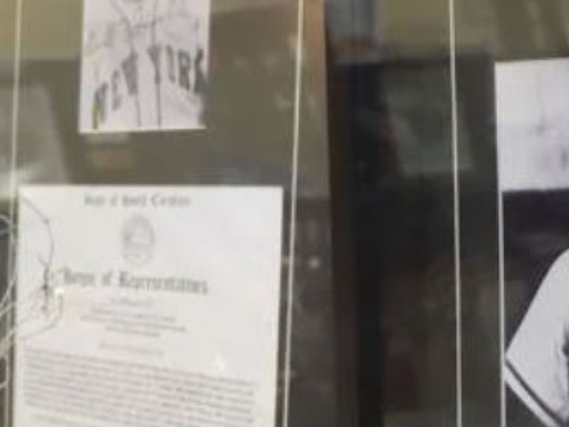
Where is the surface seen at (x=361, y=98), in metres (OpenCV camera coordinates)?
(0.04, -0.07, 0.77)

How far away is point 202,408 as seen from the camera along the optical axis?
3.01ft

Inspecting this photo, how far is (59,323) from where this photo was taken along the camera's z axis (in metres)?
1.02

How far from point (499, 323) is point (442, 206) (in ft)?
0.24

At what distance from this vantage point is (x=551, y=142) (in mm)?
679

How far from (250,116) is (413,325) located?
0.72 feet

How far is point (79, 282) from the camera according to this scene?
1.00 m

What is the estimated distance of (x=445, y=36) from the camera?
0.73m

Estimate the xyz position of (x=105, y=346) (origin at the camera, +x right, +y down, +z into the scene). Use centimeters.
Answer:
(-13, 10, 98)

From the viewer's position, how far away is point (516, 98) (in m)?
0.70

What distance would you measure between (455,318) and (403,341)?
1.6 inches

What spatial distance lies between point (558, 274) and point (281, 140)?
0.26 m

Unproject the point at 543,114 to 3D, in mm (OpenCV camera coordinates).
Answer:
(133, -50, 683)

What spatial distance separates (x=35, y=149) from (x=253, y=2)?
0.26 meters

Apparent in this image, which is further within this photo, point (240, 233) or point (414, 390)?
point (240, 233)

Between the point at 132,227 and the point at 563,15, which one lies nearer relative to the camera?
the point at 563,15

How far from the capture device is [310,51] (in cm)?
87

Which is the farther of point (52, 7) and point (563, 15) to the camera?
point (52, 7)

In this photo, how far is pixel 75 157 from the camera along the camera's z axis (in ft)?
3.35

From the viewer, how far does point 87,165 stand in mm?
1013

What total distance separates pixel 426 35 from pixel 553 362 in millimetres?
195
